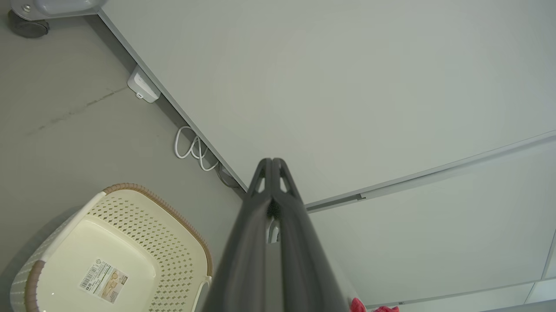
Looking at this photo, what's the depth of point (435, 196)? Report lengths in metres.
I'd say 0.841 metres.
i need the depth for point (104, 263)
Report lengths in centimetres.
It's about 41.3 centimetres away.
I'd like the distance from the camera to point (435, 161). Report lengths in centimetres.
Maybe 75.2 centimetres.
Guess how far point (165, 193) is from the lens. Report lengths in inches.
Point (165, 193) sits about 24.3 inches away.
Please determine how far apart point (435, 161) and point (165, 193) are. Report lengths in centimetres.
Somewhere around 91.2 centimetres.
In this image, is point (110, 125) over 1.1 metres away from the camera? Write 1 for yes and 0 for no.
0
